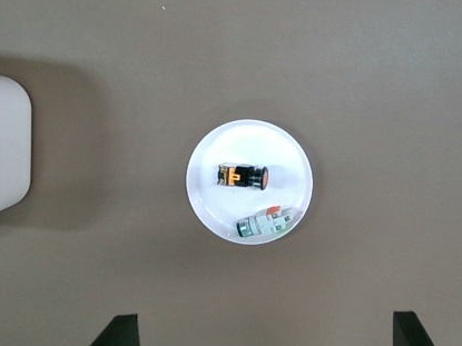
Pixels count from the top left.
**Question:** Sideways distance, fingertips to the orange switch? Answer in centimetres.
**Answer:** 5.8 cm to the left.

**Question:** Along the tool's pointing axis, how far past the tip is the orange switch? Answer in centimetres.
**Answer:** 44.3 cm.

